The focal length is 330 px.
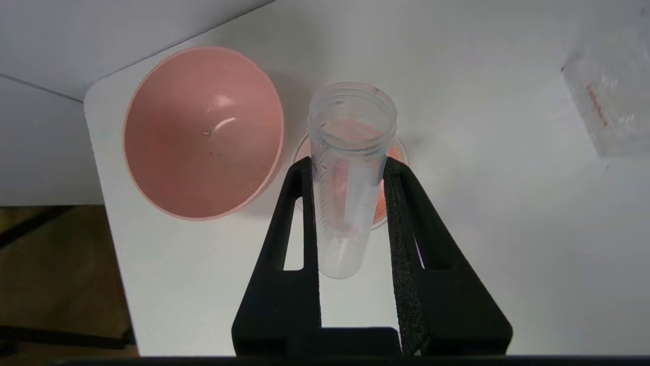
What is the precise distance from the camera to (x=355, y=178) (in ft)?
0.390

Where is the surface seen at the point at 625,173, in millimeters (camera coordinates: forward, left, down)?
(283, -265, -6)

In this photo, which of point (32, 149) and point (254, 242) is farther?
point (32, 149)

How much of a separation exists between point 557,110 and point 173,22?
1.264 ft

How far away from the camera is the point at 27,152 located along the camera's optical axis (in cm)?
49.2

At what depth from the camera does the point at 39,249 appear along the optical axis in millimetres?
1331

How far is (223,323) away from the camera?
1.130 ft

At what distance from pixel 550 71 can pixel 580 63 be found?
0.024 meters

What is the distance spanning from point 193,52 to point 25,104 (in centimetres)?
25.2

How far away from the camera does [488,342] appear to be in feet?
0.210

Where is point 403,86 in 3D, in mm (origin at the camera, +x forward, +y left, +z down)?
(324, -81, -93)

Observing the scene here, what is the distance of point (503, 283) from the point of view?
29.6cm

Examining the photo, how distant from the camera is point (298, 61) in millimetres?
347

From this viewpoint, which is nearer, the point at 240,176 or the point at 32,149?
the point at 240,176

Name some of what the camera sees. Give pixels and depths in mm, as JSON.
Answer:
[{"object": "emptied red-pigment test tube", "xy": [348, 178], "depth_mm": 119}]

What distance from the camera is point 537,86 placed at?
0.987ft

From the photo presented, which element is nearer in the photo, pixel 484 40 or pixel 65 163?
pixel 484 40

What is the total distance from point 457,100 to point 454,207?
0.102 meters
